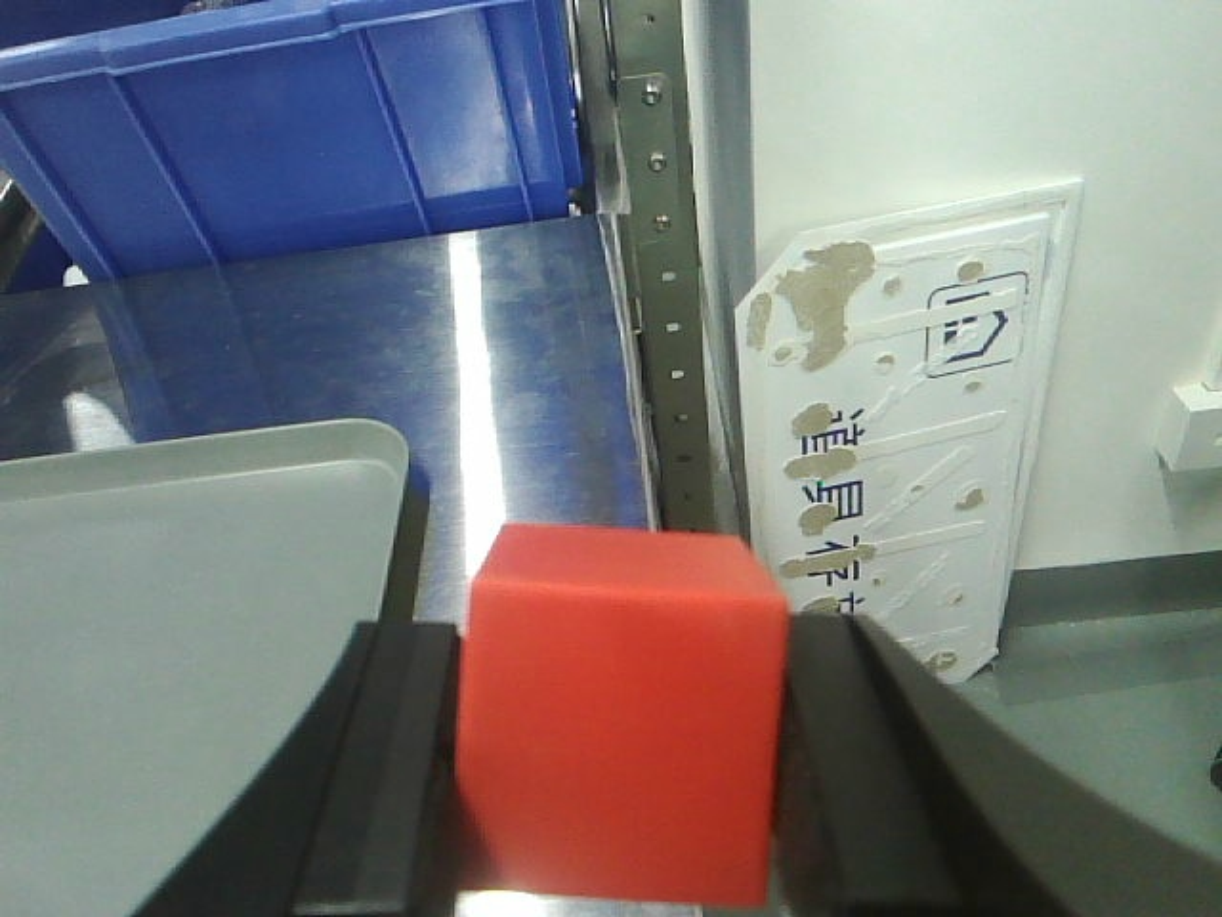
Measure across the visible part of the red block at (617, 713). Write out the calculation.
Physical size ≈ 3.1 cm
Edge pixels: (461, 703), (777, 724)
Size in pixels = √((777 - 461)² + (724 - 703)²) = 317 px
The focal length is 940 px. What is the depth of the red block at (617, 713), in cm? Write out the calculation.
Depth = focal length · physical size / size in pixels = 940 · 3.1 / 317 = 9.2 cm
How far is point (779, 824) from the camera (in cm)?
9.6
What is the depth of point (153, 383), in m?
0.492
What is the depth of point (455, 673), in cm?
10.1
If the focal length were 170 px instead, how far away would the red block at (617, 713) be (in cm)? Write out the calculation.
Depth = focal length · physical size / size in pixels = 170 · 3.1 / 317 = 1.7 cm
